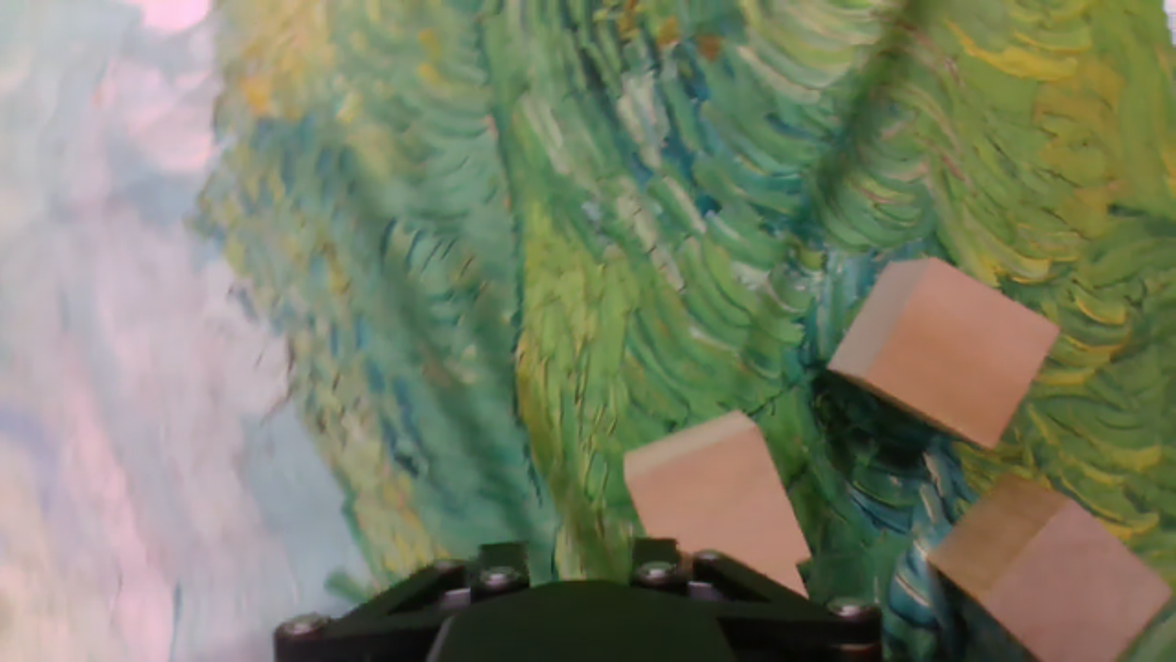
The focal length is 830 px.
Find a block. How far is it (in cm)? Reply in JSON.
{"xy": [1026, 554], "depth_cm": 34.1}
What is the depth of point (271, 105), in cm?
40.5
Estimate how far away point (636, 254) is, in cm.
40.2
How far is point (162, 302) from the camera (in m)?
0.408
